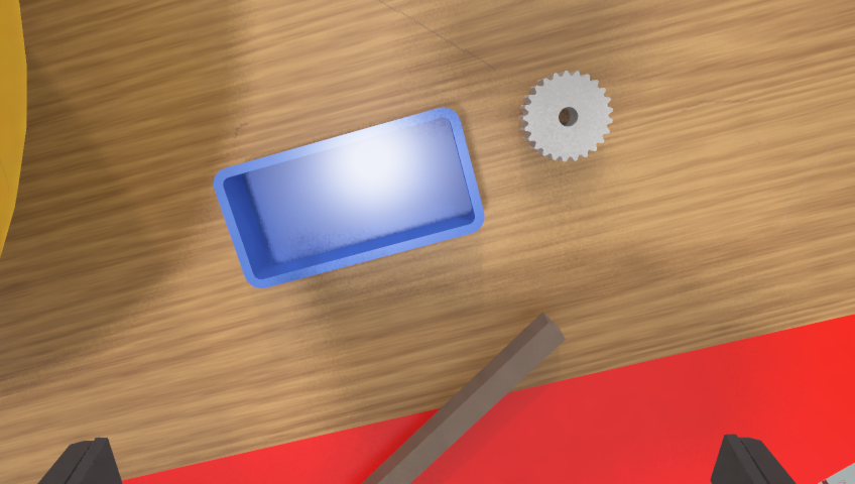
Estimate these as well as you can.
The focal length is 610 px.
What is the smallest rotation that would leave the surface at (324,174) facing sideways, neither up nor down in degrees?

90

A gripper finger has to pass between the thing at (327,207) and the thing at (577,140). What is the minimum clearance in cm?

1.9

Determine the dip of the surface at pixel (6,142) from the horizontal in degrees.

72

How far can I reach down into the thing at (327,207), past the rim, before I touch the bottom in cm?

1.9

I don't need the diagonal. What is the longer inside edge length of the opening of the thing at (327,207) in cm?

7.1

